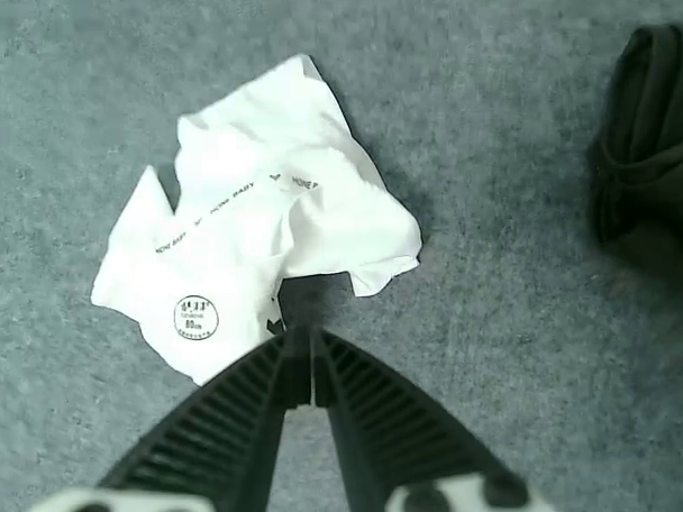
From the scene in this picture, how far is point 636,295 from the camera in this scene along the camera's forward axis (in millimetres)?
271

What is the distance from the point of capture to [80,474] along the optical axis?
330mm

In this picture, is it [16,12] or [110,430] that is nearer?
[110,430]

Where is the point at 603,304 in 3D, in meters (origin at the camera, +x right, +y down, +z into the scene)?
(0.141, 0.026, 0.274)

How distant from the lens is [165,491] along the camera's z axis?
0.257 ft

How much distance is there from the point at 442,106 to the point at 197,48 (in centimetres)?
16.6

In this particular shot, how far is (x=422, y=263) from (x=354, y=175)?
6.8 cm

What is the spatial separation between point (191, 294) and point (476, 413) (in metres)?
0.167

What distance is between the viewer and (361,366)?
0.116 metres

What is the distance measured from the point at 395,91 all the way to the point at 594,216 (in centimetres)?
13.3

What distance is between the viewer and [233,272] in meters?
0.242

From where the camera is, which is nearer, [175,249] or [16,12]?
[175,249]

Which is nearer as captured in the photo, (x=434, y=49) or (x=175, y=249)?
(x=175, y=249)

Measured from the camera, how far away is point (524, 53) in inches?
11.46

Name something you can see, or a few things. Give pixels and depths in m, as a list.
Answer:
- white shirt (261, 208): 0.248 m

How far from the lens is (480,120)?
29.3 cm

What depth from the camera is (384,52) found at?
30.9cm

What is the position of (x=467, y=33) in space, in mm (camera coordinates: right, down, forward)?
(74, -131, 298)
